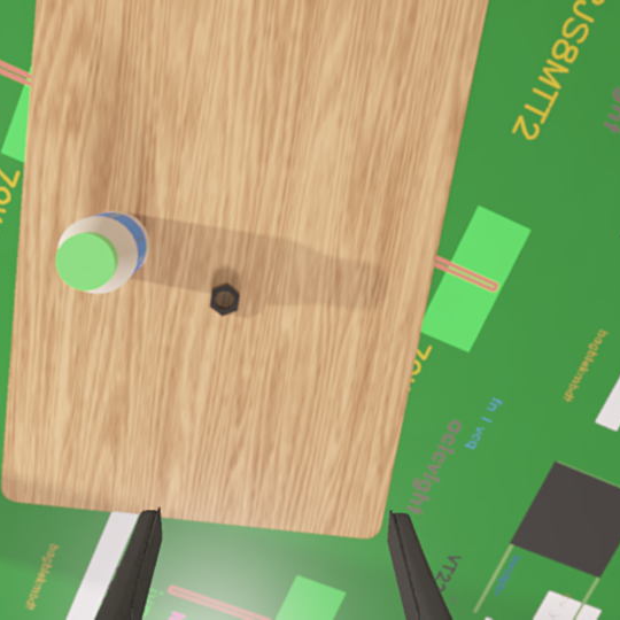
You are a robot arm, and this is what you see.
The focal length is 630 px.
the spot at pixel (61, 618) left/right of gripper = Left
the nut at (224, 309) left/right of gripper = Left
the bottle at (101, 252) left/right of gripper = Left
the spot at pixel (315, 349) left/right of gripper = Right
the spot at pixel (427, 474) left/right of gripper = Right
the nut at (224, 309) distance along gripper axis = 25.2 centimeters
